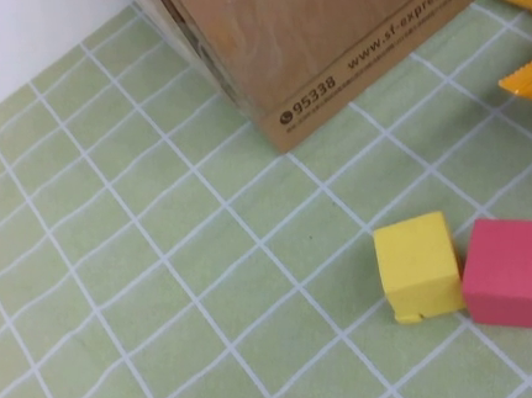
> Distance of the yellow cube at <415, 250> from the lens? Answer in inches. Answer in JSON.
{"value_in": 13.6}
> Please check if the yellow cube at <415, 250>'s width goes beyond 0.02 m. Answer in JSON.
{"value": true}
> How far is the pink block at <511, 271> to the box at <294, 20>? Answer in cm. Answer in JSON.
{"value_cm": 16.8}
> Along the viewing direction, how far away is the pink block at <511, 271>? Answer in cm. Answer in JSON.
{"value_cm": 32.4}
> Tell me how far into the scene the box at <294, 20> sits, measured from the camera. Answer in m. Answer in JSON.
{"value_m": 0.379}
